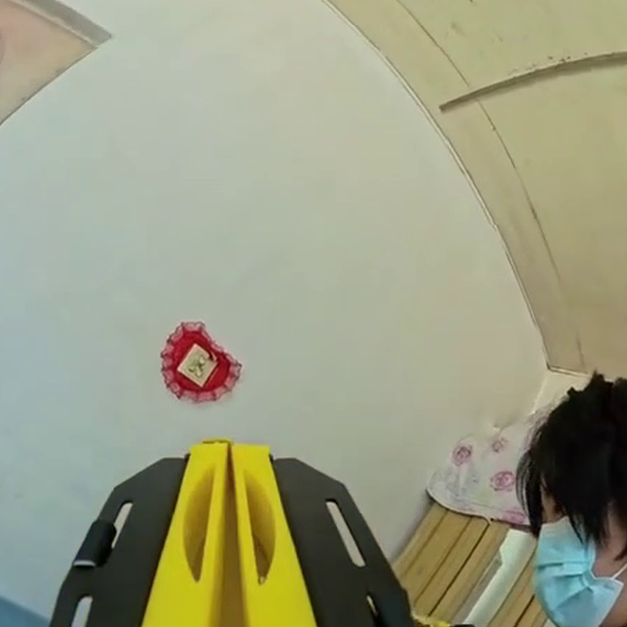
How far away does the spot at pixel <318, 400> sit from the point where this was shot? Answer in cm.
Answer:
The camera is 157.1 centimeters from the spot at pixel <318, 400>.
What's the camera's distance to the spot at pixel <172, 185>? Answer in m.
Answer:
About 1.299 meters from the camera.
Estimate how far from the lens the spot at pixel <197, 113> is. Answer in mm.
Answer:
Depth: 1380 millimeters.
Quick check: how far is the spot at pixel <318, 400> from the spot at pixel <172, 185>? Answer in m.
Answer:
That's roughly 0.974 meters.
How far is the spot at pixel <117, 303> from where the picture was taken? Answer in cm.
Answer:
Its depth is about 115.6 centimeters.
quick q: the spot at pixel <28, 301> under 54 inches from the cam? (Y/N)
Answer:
Y
